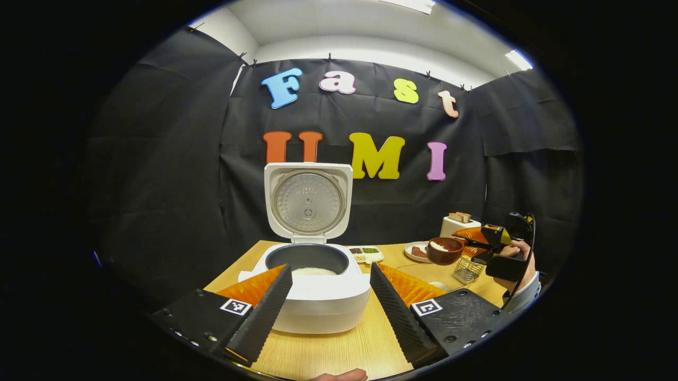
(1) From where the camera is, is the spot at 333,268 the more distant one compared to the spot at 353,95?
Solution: No
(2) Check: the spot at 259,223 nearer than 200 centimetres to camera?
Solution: Yes
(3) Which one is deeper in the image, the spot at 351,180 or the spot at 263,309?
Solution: spot at 351,180
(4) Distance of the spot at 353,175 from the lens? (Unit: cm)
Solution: 89.7
